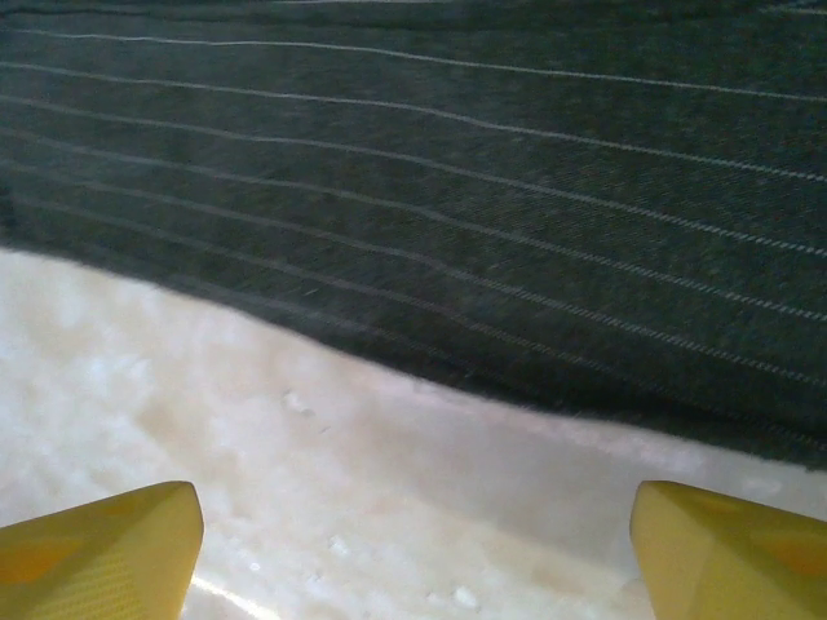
1. What side-to-side motion aligns the claw with the fabric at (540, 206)?
Right: 28 mm
2. What's the along-axis gap between the gripper tips and the fabric?
43 mm
